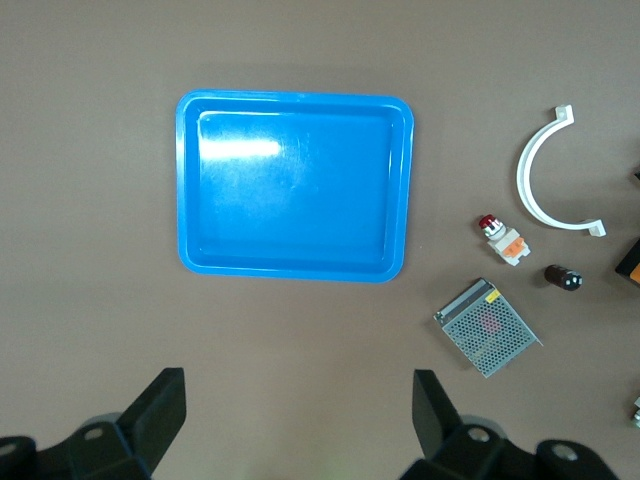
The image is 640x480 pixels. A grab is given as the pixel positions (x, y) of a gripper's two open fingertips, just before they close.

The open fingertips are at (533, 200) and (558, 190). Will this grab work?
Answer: No

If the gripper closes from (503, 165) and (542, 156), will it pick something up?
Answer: Yes

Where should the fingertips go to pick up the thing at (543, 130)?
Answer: [[511, 196], [532, 188]]

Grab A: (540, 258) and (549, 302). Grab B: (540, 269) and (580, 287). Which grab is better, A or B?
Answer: B

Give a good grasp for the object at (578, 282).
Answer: [[553, 291], [569, 261]]

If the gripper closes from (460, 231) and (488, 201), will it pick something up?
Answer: No

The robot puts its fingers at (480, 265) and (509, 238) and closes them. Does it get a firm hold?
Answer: No

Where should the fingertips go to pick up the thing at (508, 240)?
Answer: [[484, 251], [514, 224]]

